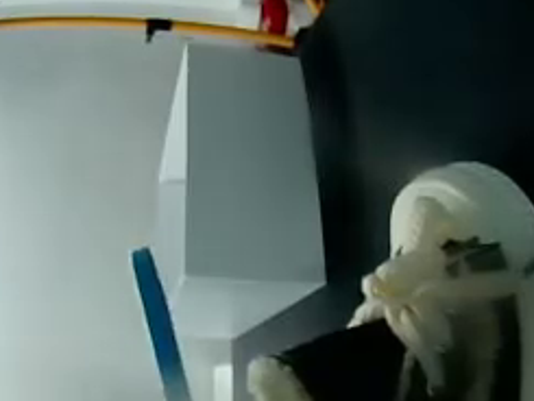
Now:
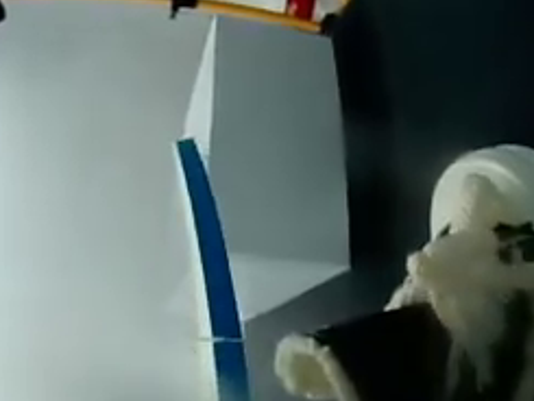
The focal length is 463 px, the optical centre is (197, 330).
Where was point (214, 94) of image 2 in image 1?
[188, 121]
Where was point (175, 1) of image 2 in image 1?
[150, 24]
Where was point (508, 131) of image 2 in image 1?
[461, 148]
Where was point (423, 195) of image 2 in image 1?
[385, 213]
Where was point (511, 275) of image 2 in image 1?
[458, 288]
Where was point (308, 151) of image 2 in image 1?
[281, 173]
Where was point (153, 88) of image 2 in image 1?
[133, 111]
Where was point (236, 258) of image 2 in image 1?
[216, 281]
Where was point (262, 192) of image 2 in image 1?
[238, 217]
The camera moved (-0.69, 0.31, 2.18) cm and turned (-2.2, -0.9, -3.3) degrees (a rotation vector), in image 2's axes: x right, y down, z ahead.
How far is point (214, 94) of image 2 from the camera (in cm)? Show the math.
Same point in image 1: (188, 121)
Lens distortion: too large to triangulate
Estimated depth ≈ 41.1 cm
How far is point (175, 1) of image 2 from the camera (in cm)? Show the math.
Same point in image 1: (150, 24)
Lens distortion: too large to triangulate
Estimated depth ≈ 115.5 cm
